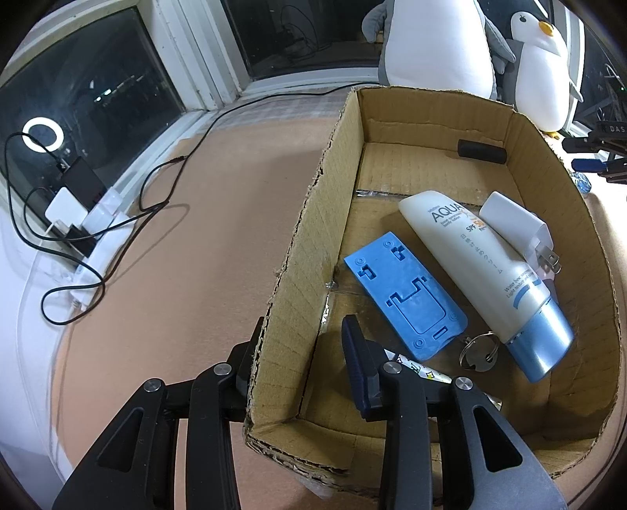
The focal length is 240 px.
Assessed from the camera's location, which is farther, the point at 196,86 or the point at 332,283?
the point at 196,86

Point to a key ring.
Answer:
[480, 351]

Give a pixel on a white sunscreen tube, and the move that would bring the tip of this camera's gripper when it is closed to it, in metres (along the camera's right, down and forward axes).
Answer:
(470, 255), offset (0.087, -0.038, -0.022)

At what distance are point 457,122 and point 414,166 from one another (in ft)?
0.23

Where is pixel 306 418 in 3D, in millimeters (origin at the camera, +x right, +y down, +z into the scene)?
(-2, 82, 107)

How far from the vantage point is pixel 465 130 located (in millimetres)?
171

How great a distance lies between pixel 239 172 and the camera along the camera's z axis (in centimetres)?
24.5

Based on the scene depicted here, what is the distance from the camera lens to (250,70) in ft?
1.29

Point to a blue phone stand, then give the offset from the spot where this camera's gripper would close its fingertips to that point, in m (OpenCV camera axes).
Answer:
(404,298), offset (0.051, -0.015, -0.009)

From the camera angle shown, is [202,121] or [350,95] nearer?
[350,95]

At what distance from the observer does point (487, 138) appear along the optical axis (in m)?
0.17

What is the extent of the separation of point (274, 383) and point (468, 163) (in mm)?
233

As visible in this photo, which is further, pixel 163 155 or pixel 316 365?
pixel 163 155

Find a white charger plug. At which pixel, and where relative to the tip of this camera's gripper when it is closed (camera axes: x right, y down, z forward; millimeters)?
(513, 224), offset (118, -56, -30)

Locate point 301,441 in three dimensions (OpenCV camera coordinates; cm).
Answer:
(-0.3, 6.7, 7.2)

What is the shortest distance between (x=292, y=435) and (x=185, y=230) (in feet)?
0.67

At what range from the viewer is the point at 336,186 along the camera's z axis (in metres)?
0.14

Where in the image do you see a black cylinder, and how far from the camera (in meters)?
[481, 151], 0.168 meters

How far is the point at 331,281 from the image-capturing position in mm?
143

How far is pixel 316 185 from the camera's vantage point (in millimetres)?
112

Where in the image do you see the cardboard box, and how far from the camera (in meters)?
[314,220], 0.111 meters

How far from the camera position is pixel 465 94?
14.4 centimetres

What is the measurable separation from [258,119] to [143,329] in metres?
0.33
